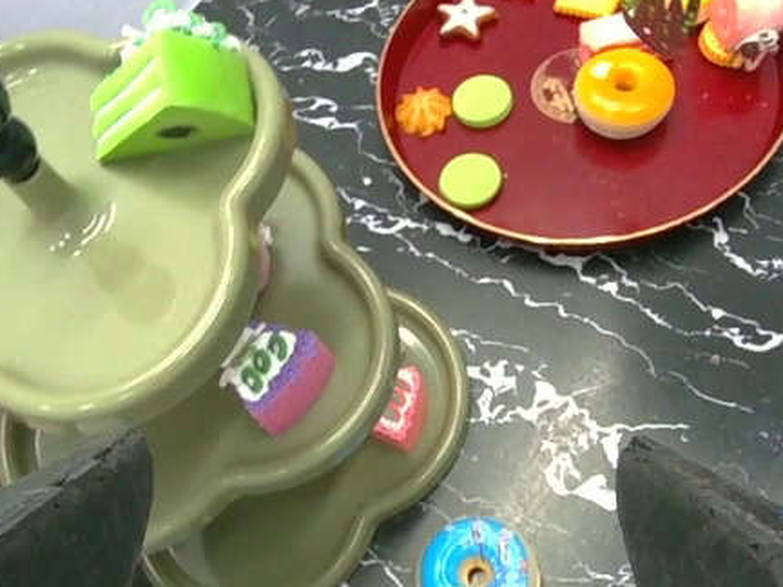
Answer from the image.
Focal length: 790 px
Q1. If the green cake were pushed a little toward the left edge of the frame, would it get farther from the centre?
A1. yes

Q2. Is the green cake in the direction the gripper goes when it moves left in the camera image?
A2. yes

Q3. Would cropping away the right half of this picture keep the part of the tray at (597, 192) in view?
A3. no

